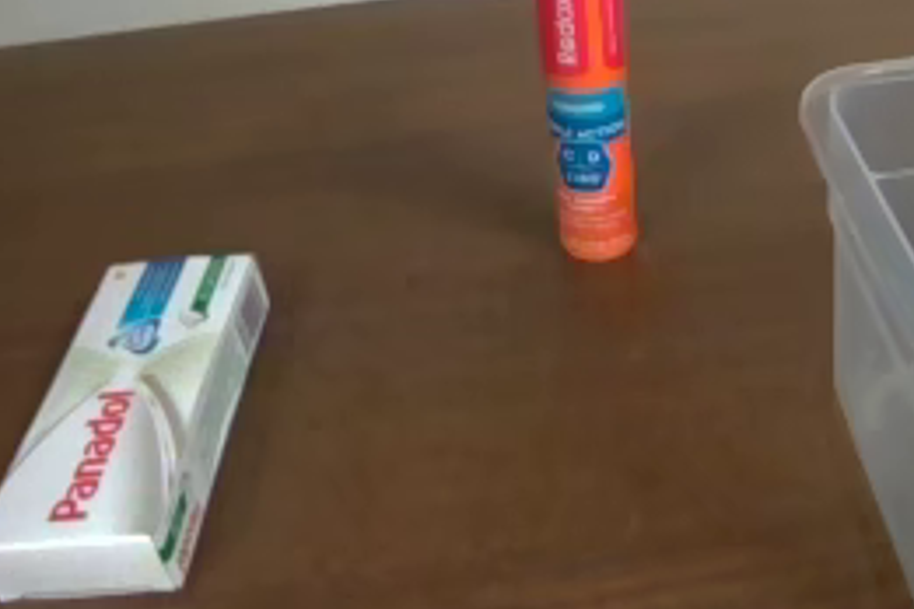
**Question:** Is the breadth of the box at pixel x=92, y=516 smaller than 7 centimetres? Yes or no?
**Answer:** Yes.

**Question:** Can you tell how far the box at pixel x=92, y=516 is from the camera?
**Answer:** 29.5 centimetres.

